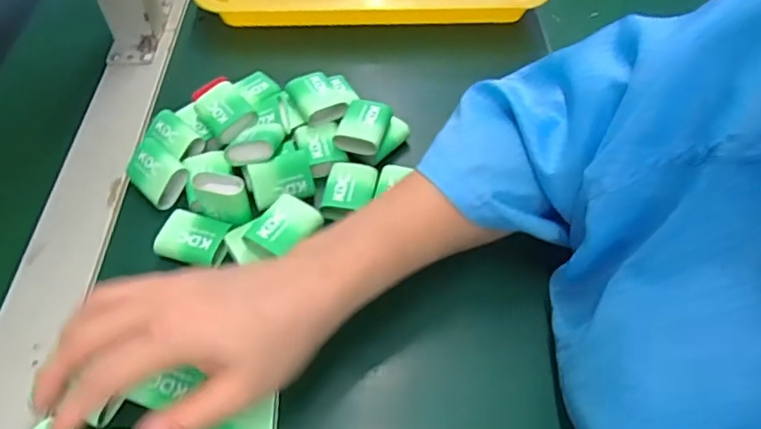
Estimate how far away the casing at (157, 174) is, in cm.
40.2
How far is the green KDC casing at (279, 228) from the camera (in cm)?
35.9
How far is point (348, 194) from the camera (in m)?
0.397
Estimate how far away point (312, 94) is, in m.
0.431
